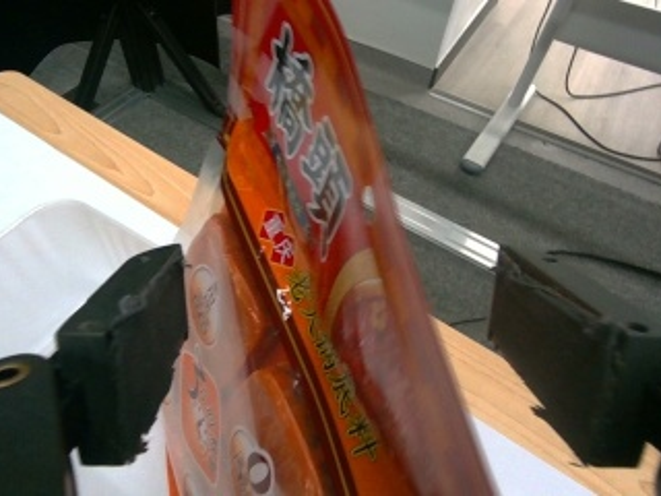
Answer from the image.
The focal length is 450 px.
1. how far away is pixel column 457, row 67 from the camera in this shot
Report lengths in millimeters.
Looking through the camera, pixel column 457, row 67 is about 1722 mm away.
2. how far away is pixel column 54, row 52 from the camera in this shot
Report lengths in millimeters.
Looking through the camera, pixel column 54, row 52 is about 1444 mm away.
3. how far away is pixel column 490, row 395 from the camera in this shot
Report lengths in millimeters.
Looking through the camera, pixel column 490, row 395 is about 334 mm away.
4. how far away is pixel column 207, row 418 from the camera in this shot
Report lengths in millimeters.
Looking through the camera, pixel column 207, row 418 is about 189 mm away.
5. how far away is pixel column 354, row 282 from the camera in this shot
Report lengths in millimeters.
Looking through the camera, pixel column 354, row 282 is about 122 mm away.
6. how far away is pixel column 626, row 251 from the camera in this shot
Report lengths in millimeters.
Looking through the camera, pixel column 626, row 251 is about 1284 mm away.
